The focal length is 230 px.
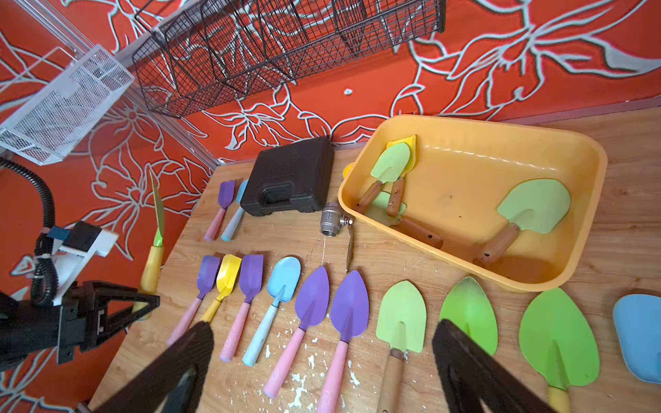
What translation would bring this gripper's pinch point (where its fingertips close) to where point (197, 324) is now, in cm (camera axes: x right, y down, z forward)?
(-5.0, -0.6, -0.5)

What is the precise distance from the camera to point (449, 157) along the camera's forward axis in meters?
0.48

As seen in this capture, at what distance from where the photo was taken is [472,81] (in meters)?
0.45

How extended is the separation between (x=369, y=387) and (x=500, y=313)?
217mm

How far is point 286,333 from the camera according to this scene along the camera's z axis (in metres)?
0.45

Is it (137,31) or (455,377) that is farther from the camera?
(137,31)

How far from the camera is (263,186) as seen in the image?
0.61 metres

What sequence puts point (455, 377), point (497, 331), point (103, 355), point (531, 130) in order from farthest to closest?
point (103, 355) > point (531, 130) > point (497, 331) > point (455, 377)

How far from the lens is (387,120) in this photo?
0.52 m

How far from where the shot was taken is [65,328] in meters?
0.27

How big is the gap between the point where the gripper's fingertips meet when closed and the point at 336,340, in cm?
35.6

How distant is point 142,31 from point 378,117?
583 mm

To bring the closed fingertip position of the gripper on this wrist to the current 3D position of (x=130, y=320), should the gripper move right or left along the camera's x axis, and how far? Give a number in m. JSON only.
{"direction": "left", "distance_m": 0.282}

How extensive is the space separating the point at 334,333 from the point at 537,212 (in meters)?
0.38

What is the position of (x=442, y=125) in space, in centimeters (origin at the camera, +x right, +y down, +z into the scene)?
(24.0, -14.4, 46.7)

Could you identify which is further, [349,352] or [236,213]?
[236,213]

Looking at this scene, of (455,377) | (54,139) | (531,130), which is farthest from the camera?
(54,139)

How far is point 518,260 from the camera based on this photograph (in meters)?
0.35

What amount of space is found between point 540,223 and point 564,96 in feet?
0.84

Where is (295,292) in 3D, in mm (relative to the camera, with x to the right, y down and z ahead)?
(-58, 177, 485)

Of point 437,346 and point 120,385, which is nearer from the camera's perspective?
point 437,346

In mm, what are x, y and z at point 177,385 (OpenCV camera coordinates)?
(-49, 58, 78)

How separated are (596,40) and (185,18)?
712mm

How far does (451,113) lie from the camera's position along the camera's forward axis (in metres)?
0.52

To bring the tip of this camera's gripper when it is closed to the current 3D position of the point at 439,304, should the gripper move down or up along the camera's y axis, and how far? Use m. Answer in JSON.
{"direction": "down", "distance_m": 0.103}

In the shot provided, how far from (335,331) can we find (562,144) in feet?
1.51

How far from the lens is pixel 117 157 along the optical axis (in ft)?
2.21
